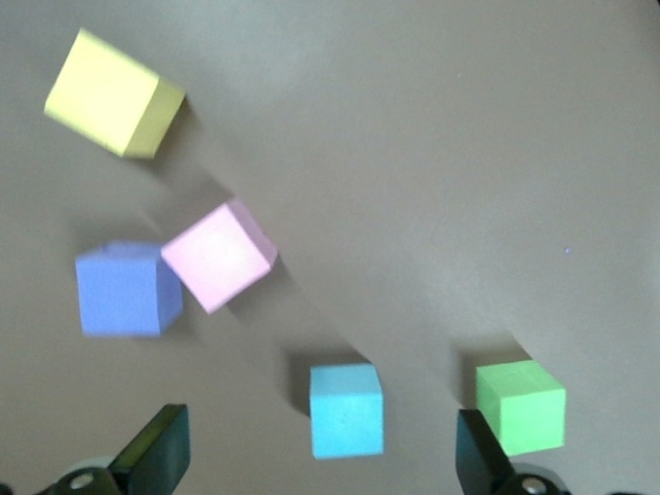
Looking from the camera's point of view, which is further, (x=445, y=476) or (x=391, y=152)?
(x=445, y=476)

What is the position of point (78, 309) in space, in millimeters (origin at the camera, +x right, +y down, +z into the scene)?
(-228, 57, 420)

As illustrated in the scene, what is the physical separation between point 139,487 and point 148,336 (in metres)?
0.331

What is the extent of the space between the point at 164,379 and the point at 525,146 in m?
0.400

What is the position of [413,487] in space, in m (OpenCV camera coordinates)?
(0.089, 0.255, 0.471)

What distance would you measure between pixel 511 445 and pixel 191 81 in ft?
1.383

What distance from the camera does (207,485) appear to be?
46.0 cm

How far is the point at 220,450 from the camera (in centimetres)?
45.3

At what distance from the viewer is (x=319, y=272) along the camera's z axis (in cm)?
42.2

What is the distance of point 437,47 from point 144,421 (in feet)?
1.437

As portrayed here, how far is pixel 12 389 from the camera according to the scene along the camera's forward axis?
1.419 feet

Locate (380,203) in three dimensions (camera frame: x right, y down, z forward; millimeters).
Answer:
(46, -39, 412)

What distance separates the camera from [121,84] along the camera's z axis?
0.326 metres

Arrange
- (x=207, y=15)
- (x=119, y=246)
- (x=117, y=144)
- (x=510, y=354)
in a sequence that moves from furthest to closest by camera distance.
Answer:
(x=510, y=354) > (x=119, y=246) > (x=207, y=15) > (x=117, y=144)

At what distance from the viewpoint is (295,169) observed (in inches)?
15.88

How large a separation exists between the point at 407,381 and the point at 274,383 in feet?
0.429

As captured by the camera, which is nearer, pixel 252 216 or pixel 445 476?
pixel 252 216

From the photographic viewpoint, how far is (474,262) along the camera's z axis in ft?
1.395

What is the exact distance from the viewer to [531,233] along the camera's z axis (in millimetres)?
422

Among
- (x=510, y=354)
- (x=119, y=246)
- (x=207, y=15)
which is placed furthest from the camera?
(x=510, y=354)

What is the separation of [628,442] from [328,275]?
37.8cm

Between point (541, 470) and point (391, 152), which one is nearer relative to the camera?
point (391, 152)

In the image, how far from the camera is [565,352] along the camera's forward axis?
1.467ft
